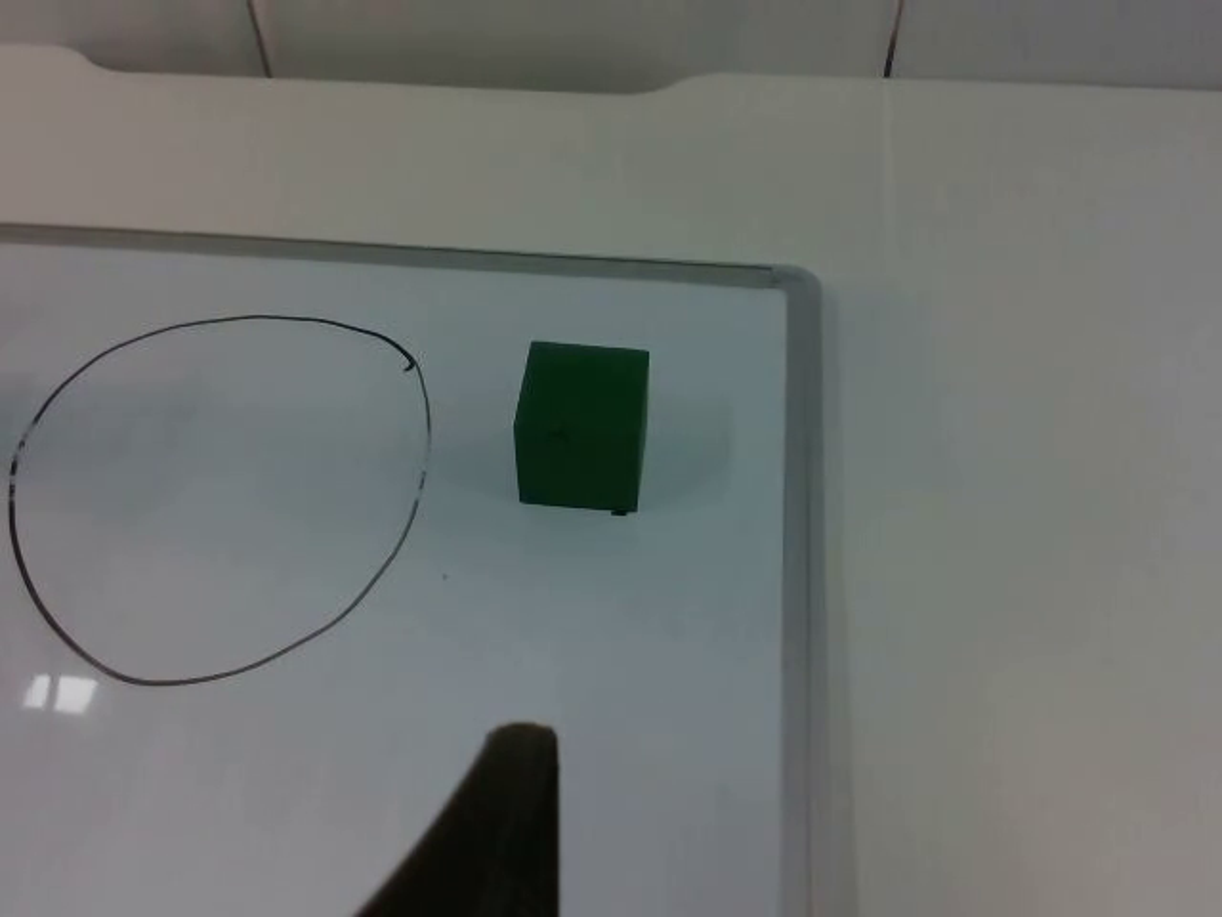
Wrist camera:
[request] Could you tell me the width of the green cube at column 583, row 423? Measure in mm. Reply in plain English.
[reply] Width-wise, the green cube at column 583, row 423 comes in at 50 mm.
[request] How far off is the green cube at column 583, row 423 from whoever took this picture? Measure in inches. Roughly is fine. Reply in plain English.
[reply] The green cube at column 583, row 423 has a depth from the camera of 18 in.
